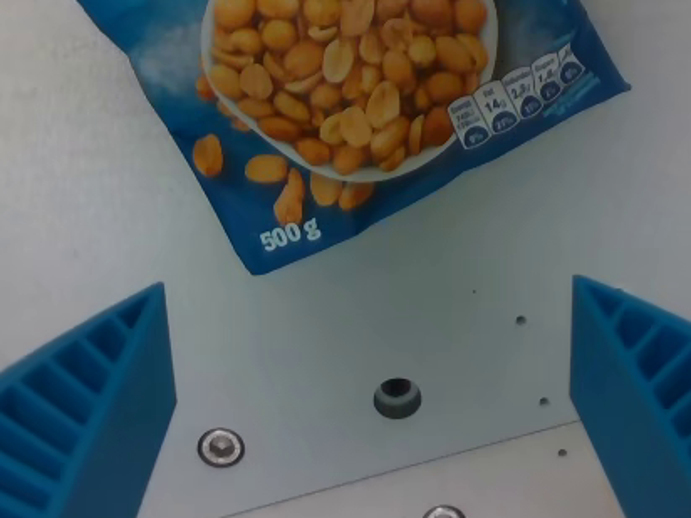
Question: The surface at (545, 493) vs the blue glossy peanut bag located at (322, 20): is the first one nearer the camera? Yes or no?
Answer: no

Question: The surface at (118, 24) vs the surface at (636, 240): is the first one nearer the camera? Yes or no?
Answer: yes

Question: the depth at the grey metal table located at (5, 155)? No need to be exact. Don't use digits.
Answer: thirty centimetres

